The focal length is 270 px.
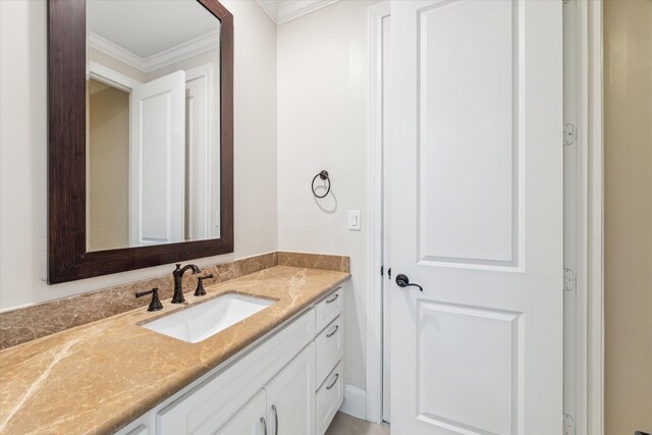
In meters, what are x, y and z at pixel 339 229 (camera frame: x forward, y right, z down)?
(1.77, 0.09, 0.08)

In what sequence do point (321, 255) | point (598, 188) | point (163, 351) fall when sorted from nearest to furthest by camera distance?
1. point (163, 351)
2. point (598, 188)
3. point (321, 255)

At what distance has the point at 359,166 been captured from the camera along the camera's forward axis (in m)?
1.70

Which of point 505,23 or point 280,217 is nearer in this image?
point 505,23

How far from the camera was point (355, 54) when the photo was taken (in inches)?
67.2

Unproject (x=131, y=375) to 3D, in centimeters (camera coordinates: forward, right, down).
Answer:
(65, -47, 38)

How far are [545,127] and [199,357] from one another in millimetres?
1536

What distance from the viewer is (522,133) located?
118cm

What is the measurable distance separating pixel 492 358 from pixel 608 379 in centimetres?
45

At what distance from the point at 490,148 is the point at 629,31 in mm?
691

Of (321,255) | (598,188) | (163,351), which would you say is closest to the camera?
(163,351)

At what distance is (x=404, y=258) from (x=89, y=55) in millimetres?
1551

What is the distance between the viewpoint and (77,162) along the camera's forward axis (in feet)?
3.03

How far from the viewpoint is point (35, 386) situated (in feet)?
2.01

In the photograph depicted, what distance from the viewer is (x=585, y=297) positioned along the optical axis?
1104 millimetres

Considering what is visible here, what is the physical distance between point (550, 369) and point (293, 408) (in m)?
1.09

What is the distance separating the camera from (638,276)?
109 centimetres

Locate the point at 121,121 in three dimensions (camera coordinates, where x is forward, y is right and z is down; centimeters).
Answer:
(108, -82, -38)

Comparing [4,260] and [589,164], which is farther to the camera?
[589,164]

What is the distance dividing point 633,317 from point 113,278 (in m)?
2.10

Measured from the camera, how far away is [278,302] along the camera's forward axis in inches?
46.1

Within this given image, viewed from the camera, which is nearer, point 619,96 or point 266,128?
point 619,96

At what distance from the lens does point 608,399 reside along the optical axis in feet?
3.75
